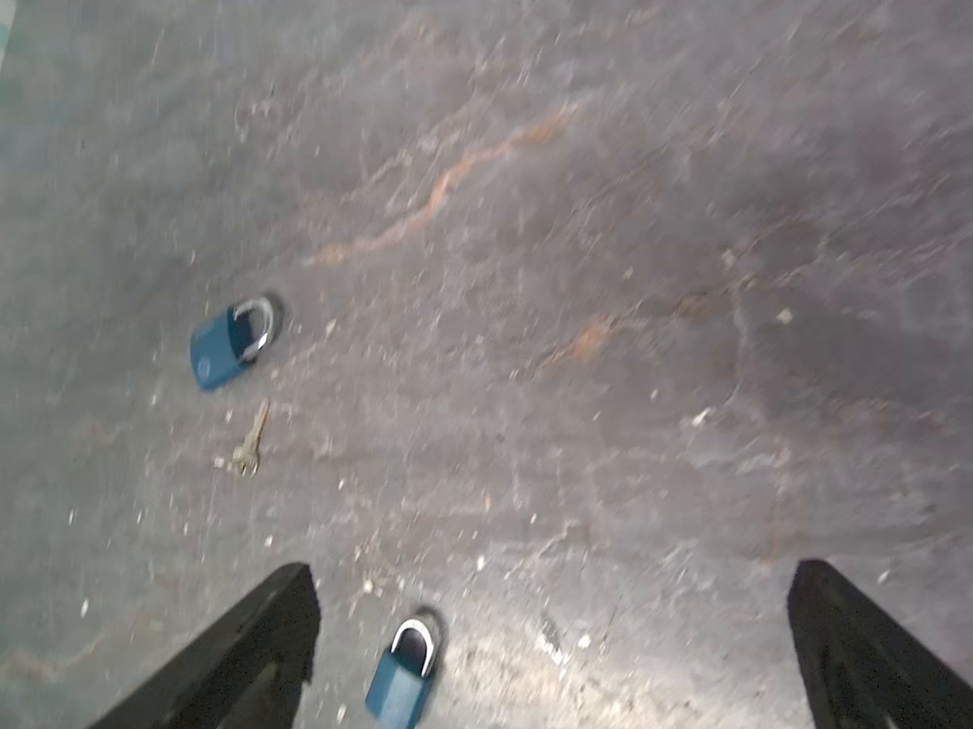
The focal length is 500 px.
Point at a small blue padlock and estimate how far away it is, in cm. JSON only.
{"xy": [402, 683], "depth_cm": 21.5}
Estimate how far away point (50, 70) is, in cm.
48.0
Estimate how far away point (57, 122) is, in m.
0.46
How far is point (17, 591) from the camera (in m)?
0.36
